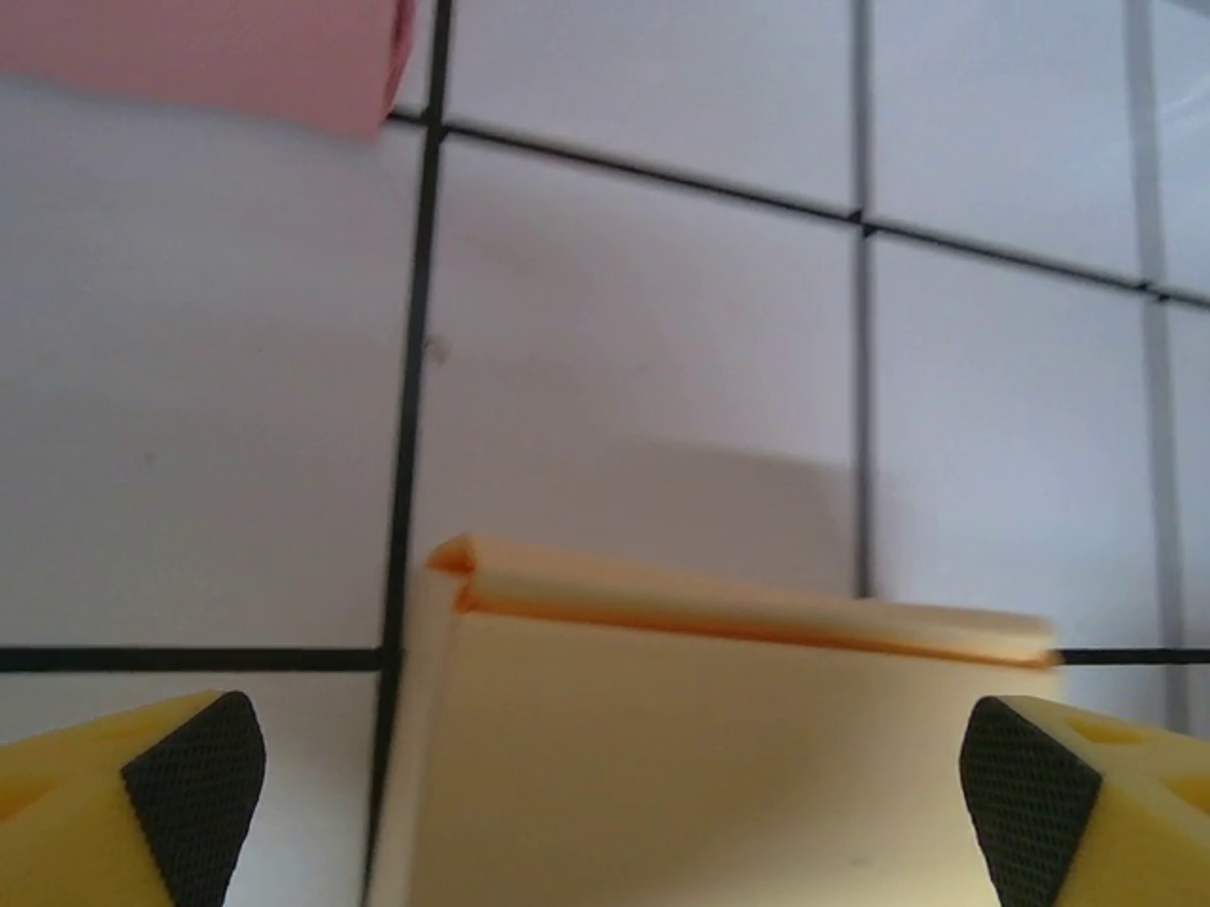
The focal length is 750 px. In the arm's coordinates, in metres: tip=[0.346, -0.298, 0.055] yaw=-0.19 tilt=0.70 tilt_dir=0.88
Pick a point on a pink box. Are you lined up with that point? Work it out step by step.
Pink box: at (210, 57)
Spot straight below the gripper: (588, 717)
Offset right in the picture ~ -0.055 m
Offset up in the picture ~ 0.098 m
Picture right, in the arm's axes = (cos(yaw), sin(yaw)) = (cos(-0.19), sin(-0.19)) = (0.982, -0.189)
Picture up, in the arm's axes = (-sin(yaw), cos(yaw)) = (0.189, 0.982)
Move = offset right * picture right + offset up * picture up = -0.055 * (0.982, -0.189) + 0.098 * (0.189, 0.982) = (-0.035, 0.107) m
Target = tip + move = (0.346, -0.298) + (-0.035, 0.107) = (0.311, -0.191) m
Distance to move = sqrt((-0.035)**2 + 0.107**2) = 0.113 m
Lined up (within 0.02 m)? 0.113 >= 0.02, so no
